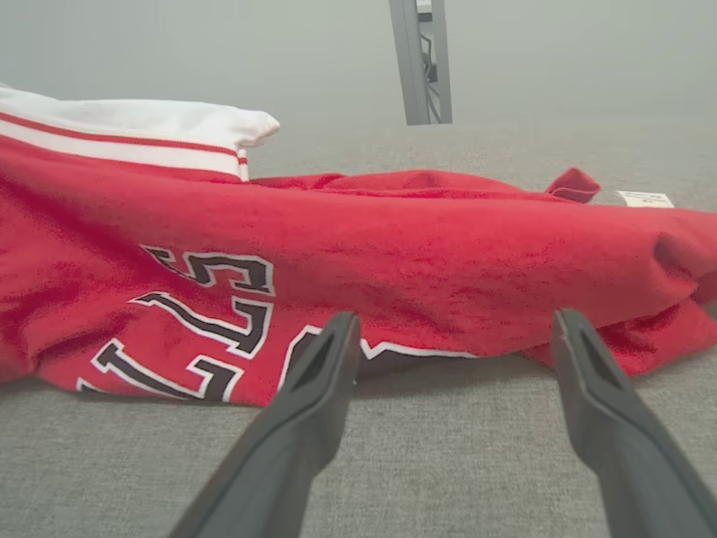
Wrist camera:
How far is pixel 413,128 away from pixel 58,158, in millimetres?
248 mm

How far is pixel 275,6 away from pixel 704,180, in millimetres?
610 mm

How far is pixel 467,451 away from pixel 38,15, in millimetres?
899 mm

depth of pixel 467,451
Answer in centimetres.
15.5 cm

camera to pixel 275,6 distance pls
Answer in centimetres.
68.1 cm

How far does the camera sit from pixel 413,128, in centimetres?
39.1 cm

